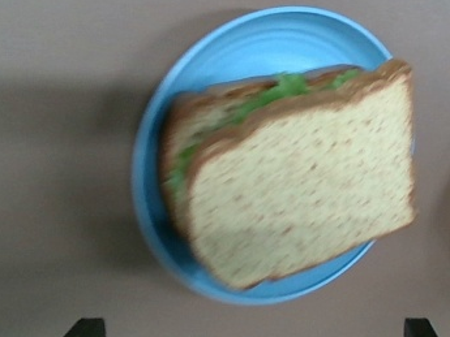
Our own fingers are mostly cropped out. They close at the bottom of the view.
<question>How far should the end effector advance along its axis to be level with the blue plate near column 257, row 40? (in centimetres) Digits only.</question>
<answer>16.1</answer>
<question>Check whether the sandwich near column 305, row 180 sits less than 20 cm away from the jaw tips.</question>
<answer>Yes</answer>
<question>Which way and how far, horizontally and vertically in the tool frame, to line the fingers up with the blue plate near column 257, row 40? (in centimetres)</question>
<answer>left 0.9, up 10.9</answer>
